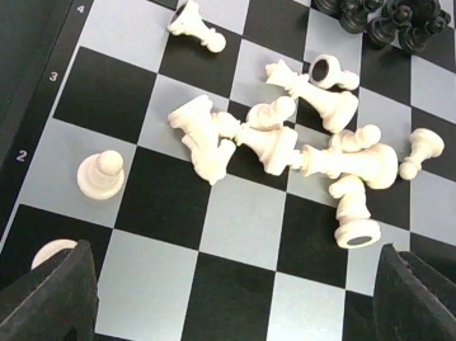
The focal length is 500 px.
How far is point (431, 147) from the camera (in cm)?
22.7
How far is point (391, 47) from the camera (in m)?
0.259
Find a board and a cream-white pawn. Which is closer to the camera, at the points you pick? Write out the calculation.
Board: pixel (230, 293), depth ≈ 17.7 cm
Cream-white pawn: pixel (186, 23), depth ≈ 20.1 cm
Compare the depths: 17.7 < 20.1
Answer: board
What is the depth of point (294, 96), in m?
0.214
